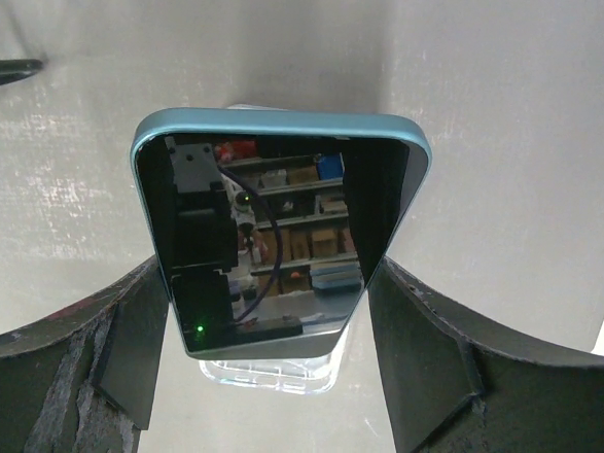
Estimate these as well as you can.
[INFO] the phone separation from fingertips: 4.4 cm
